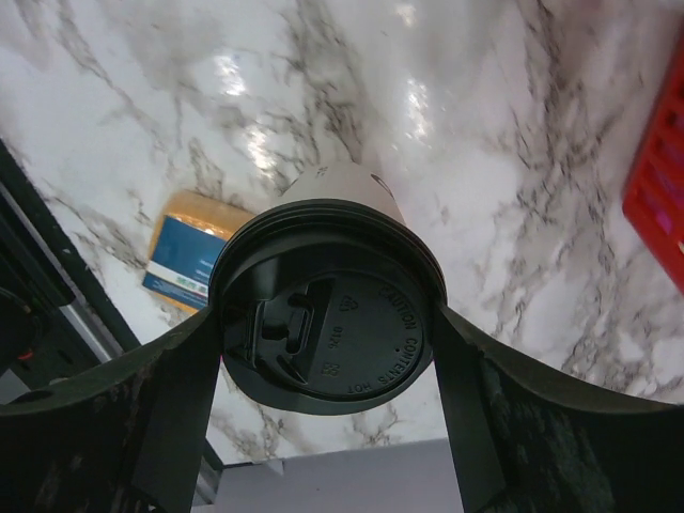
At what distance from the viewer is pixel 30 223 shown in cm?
28.8

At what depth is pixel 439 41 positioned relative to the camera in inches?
8.68

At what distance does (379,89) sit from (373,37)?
0.086ft

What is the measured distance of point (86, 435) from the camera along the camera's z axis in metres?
0.067

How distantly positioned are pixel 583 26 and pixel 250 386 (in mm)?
239

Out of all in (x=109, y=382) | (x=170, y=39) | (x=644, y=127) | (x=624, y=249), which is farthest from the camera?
(x=624, y=249)

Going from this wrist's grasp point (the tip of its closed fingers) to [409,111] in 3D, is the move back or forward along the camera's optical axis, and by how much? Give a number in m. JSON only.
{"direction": "forward", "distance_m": 0.092}

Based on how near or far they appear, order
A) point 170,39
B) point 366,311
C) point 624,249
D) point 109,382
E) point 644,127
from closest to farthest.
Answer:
point 109,382 → point 366,311 → point 170,39 → point 644,127 → point 624,249

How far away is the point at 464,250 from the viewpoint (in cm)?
29.3

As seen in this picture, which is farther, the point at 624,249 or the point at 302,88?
the point at 624,249

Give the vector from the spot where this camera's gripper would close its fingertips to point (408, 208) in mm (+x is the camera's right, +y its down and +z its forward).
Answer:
(48, -52, 127)

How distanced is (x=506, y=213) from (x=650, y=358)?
0.205 meters

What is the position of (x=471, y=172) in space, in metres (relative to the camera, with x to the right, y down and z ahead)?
(0.079, -0.054, 0.261)

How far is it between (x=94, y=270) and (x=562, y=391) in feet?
1.060

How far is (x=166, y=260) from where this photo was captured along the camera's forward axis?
26.0 centimetres

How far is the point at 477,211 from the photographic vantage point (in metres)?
0.276

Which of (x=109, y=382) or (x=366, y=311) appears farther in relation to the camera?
(x=366, y=311)

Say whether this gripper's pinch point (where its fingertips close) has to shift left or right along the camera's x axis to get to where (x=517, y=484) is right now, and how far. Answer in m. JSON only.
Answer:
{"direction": "right", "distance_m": 0.037}

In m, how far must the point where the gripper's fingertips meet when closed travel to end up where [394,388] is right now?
0.041

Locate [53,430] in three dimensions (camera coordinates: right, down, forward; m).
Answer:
(-0.042, 0.025, 0.060)

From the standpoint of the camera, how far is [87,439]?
2.66 inches

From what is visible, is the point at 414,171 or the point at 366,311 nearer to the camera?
the point at 366,311

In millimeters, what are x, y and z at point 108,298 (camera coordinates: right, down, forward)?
(-183, 31, 323)

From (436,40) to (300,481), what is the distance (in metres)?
0.443

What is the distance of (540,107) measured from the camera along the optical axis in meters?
0.239

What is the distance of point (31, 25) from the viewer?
21.9cm

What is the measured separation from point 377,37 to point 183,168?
139 mm
